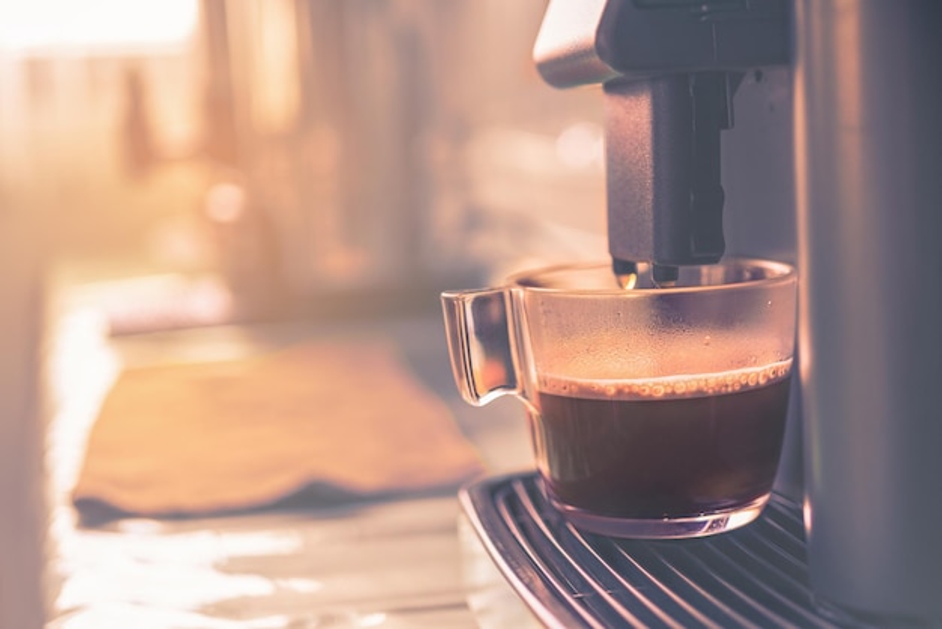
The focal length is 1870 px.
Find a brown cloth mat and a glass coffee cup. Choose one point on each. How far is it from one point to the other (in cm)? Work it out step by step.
Brown cloth mat: pixel (271, 431), depth ≈ 84.9 cm
Glass coffee cup: pixel (638, 388), depth ≈ 53.4 cm
Gap across the image ≈ 14.2 cm
Depth gap = 84.9 − 53.4 = 31.5 cm
Straight-line distance = √(gap across the image² + depth gap²) = √(14.2² + 31.5²) = 34.6 cm
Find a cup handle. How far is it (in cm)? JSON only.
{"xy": [482, 343], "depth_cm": 56.7}
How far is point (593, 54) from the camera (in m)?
0.527
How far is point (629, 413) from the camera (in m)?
0.533
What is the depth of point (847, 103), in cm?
47.2
